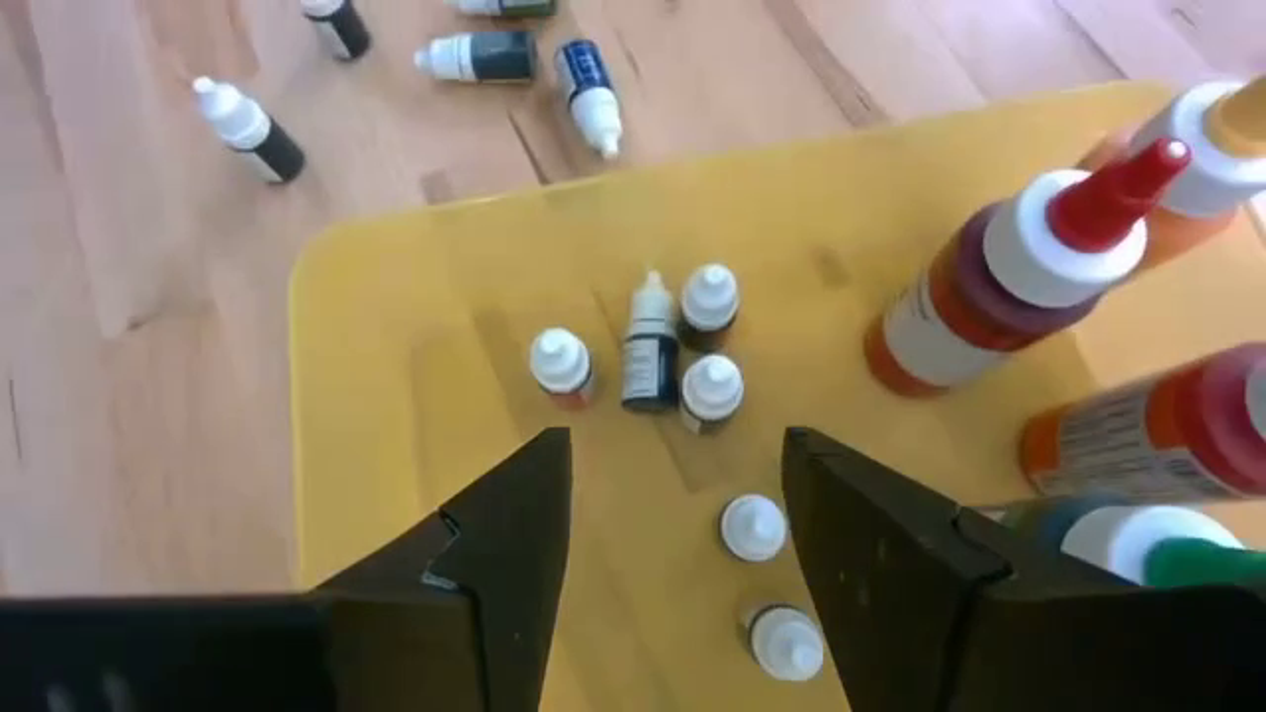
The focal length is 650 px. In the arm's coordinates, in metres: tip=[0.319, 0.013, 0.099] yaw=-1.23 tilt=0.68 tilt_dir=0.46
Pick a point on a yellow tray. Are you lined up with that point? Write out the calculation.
Yellow tray: at (396, 297)
Going straight down, the gripper lands at: (692, 509)
Gap right in the picture: about -0.096 m
Gap up in the picture: about 0.067 m
Picture right, in the arm's axes = (cos(yaw), sin(yaw)) = (cos(-1.23), sin(-1.23)) = (0.334, -0.942)
Picture up, in the arm's axes = (-sin(yaw), cos(yaw)) = (0.942, 0.334)
Move = gap right * picture right + gap up * picture up = -0.096 * (0.334, -0.942) + 0.067 * (0.942, 0.334) = (0.031, 0.113) m
Goal = tip + move = (0.319, 0.013) + (0.031, 0.113) = (0.350, 0.126) m
Length of the move = sqrt(0.031^2 + 0.113^2) = 0.117 m
Lined up (within 0.02 m)? 0.117 >= 0.02, so no
